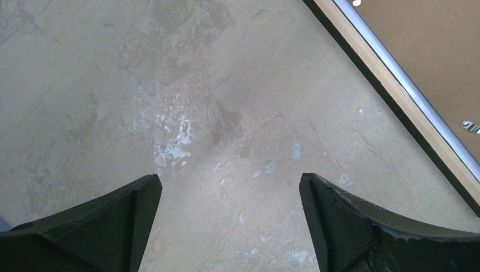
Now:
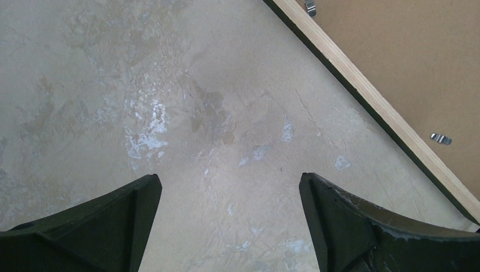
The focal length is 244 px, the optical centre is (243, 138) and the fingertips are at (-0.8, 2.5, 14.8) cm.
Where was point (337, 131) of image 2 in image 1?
[342, 152]
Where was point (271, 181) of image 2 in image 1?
[280, 194]
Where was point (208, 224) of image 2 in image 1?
[221, 229]
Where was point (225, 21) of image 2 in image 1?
[247, 52]
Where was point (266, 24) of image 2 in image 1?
[282, 57]
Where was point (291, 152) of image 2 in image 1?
[299, 168]
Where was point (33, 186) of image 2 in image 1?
[71, 184]
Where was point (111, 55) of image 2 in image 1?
[149, 76]
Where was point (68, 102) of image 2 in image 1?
[109, 114]
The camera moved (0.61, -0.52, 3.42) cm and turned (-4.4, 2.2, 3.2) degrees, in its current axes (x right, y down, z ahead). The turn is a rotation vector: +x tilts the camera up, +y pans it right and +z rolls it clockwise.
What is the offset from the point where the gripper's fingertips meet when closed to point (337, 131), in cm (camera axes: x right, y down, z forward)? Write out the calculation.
Same point in image 1: (342, 152)
Lens distortion: small
Without the rotation = (342, 152) rotated by (4.4, -2.2, -3.2) degrees = (331, 128)
Parallax in x = 331 − 337 = -6 px, too small to triangulate
Depth by eye ≈ 25.7 cm
Right of the camera = (x − centre x) × depth ÷ focal length = (337 − 243) × 25.7 ÷ 244 = 9.9 cm
Down from the camera = (y − centre y) × depth ÷ focal length = (131 − 138) × 25.7 ÷ 244 = -0.7 cm
Offset = (right, down, depth) − fingertips = (9.9, -0.7, 25.7) − (-0.8, 2.5, 14.8) = (10.7, -3.2, 10.9) cm
Is that point where the fingertips would close? no
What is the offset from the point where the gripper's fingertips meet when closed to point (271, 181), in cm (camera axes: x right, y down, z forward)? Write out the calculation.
Same point in image 1: (280, 194)
Lens distortion: small
Without the rotation = (280, 194) rotated by (4.4, -2.2, -3.2) degrees = (272, 173)
Parallax in y = 173 − 181 = -8 px, too small to triangulate
Depth by eye ≈ 26.8 cm
Right of the camera = (x − centre x) × depth ÷ focal length = (271 − 243) × 26.8 ÷ 244 = 3.1 cm
Down from the camera = (y − centre y) × depth ÷ focal length = (181 − 138) × 26.8 ÷ 244 = 4.7 cm
Offset = (right, down, depth) − fingertips = (3.1, 4.7, 26.8) − (-0.8, 2.5, 14.8) = (3.9, 2.2, 12.0) cm
Is that point where the fingertips would close? no
